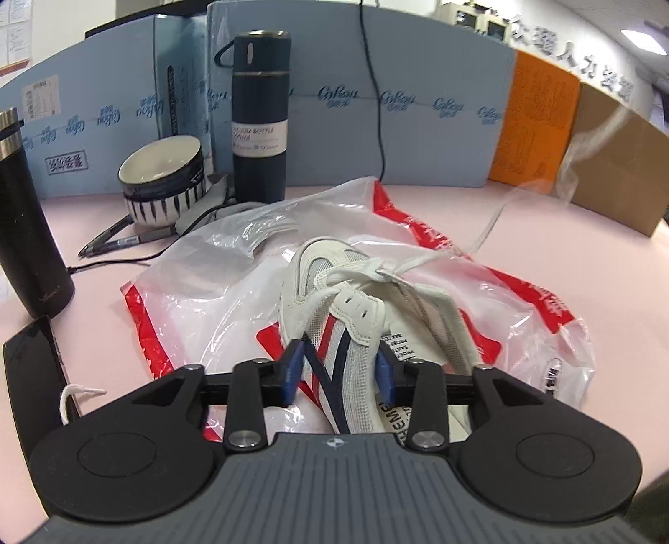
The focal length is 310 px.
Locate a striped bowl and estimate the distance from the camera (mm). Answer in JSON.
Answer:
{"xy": [163, 180], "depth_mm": 304}

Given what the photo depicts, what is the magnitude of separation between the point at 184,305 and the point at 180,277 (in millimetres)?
26

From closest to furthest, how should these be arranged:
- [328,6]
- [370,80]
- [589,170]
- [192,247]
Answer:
[192,247]
[328,6]
[370,80]
[589,170]

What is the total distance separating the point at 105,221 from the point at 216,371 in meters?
0.327

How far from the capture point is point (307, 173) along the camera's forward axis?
45.3 centimetres

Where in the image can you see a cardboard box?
(619, 168)

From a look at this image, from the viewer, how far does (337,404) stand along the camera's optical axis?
0.500ft

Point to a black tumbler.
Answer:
(29,234)

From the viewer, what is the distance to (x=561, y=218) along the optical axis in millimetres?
503

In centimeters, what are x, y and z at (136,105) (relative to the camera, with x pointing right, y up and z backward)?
(-29.0, 24.4, -34.0)

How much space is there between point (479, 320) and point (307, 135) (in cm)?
32.8

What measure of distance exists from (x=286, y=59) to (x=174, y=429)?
351 mm

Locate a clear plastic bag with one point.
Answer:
(218, 272)

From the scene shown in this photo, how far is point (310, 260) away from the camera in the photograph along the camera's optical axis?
249 millimetres

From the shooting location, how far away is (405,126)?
43.1cm

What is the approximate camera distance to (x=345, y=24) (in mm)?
317

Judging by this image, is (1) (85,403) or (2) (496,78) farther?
(2) (496,78)

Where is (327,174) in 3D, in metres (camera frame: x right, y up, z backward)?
(-0.012, 0.149, -0.461)

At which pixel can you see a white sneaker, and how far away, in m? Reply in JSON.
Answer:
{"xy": [335, 285], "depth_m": 0.210}

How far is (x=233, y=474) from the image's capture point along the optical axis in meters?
0.050

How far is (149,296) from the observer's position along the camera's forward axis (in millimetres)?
245

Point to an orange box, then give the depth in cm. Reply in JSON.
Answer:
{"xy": [540, 121], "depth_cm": 48.9}
